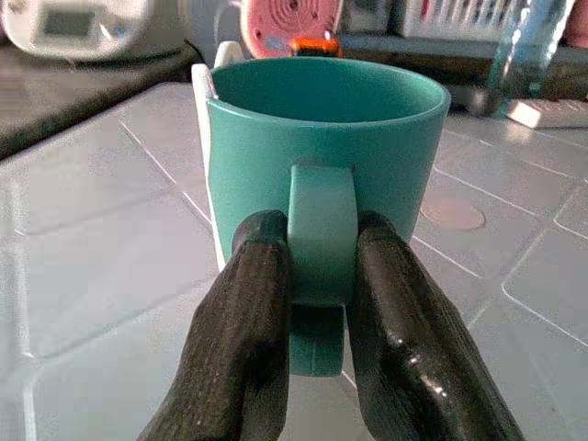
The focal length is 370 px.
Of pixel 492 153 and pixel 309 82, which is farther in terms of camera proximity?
pixel 492 153

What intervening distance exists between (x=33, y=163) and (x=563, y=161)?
502 millimetres

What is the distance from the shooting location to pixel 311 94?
173 millimetres

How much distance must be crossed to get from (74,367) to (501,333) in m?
0.19

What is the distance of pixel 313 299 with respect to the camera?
0.08 m

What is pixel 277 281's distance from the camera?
6.7 centimetres

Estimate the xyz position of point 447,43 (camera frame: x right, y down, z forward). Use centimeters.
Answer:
(22.6, -25.2, 54.5)

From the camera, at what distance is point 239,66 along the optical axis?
15.4 cm

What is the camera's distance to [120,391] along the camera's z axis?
144 millimetres

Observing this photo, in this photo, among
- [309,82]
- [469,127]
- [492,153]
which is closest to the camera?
[309,82]

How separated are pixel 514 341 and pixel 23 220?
293mm

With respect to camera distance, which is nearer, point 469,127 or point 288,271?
point 288,271

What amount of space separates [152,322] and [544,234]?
25.5 cm

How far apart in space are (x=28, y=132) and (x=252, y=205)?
0.40 meters

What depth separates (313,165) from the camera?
0.310ft

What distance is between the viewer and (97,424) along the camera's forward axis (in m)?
0.13

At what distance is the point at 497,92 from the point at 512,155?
0.482ft

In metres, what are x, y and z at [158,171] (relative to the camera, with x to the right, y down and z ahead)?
(-0.114, -0.037, 0.315)

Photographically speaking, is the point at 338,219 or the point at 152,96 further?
the point at 152,96

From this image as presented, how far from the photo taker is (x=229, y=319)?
62 millimetres

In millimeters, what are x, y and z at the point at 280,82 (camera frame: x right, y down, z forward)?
(-6, -60, 168)

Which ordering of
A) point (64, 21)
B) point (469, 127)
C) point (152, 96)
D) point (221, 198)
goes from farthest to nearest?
point (64, 21) → point (152, 96) → point (469, 127) → point (221, 198)

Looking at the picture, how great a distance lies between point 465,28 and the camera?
53.4 centimetres
